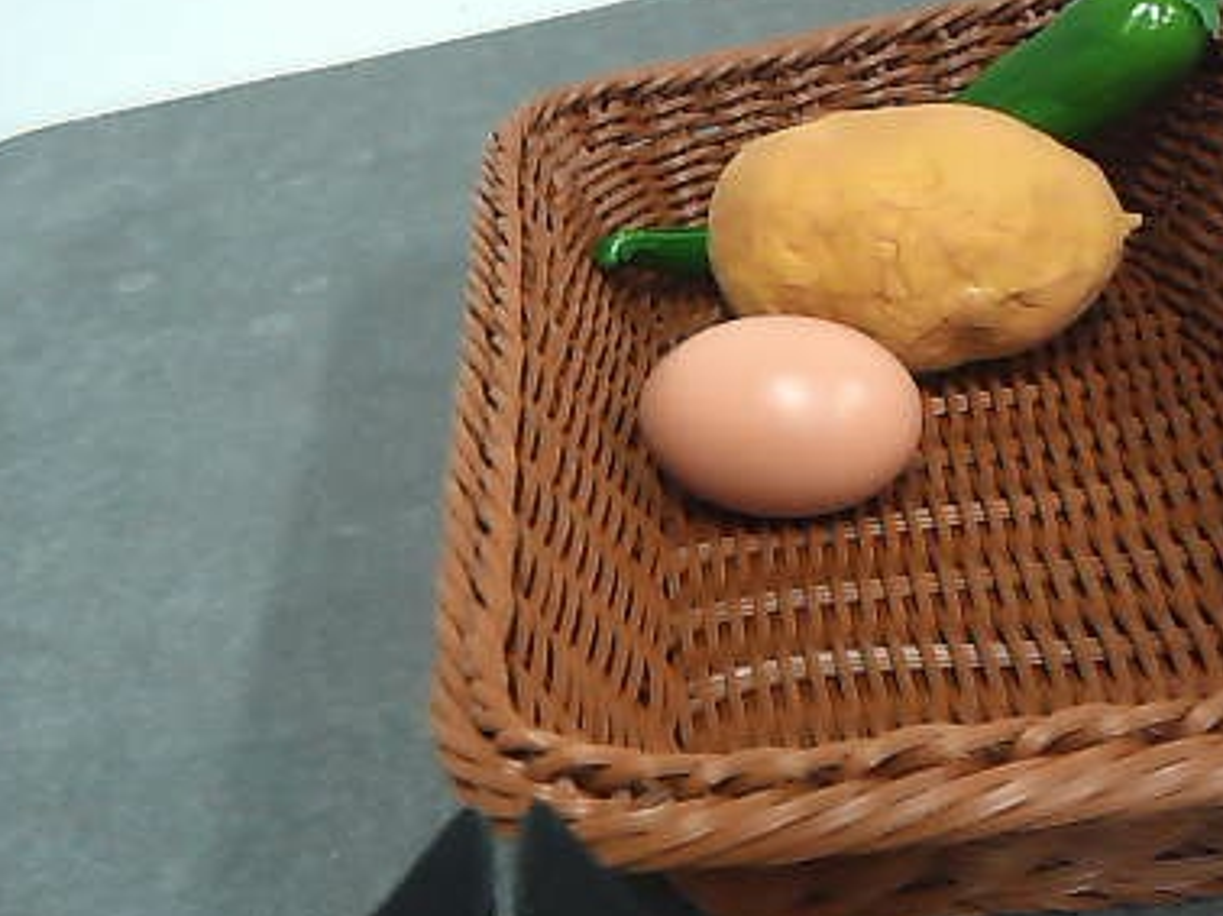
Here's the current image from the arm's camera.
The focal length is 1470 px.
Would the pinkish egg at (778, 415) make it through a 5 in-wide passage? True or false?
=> true
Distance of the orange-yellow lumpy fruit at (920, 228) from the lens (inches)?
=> 12.6 in
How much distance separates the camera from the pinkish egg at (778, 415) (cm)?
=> 30.0 cm
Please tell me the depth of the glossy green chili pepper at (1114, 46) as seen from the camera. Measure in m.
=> 0.358 m
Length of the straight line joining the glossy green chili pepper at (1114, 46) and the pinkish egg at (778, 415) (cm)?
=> 14.3 cm
